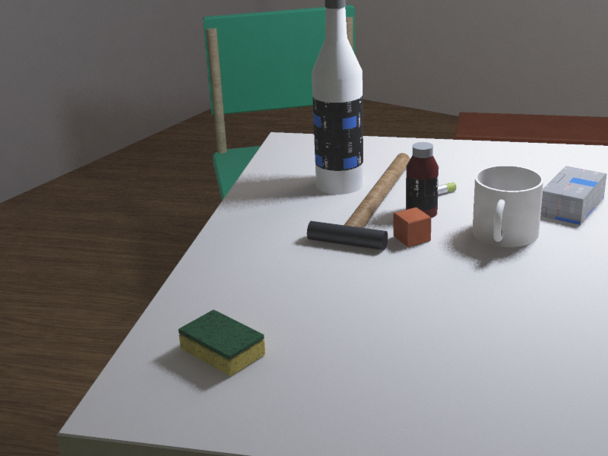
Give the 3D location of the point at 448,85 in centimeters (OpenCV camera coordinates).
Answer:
(66.0, -64.9, 411.0)

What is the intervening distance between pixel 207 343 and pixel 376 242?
32.4 cm

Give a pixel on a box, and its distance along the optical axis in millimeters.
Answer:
[573, 194], 1277 millimeters

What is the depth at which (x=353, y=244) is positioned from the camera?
4.077ft

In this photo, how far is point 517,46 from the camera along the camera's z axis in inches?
151.38

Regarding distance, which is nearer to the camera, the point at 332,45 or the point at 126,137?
the point at 332,45

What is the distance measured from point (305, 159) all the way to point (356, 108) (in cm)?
21.0

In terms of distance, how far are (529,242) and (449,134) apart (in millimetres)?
2752

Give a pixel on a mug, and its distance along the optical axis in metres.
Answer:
(507,208), 1.205 metres

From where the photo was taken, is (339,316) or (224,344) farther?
(339,316)

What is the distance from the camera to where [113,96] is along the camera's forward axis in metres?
3.84

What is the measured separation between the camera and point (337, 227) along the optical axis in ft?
4.09

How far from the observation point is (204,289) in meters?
1.16

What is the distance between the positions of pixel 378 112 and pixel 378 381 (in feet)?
10.96

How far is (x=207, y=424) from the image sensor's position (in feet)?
3.01

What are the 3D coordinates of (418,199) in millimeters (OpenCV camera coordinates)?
(165, -41, 1304)

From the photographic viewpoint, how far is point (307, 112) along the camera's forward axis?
427.8 centimetres

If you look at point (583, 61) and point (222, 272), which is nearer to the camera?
point (222, 272)

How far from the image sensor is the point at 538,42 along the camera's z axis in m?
3.78
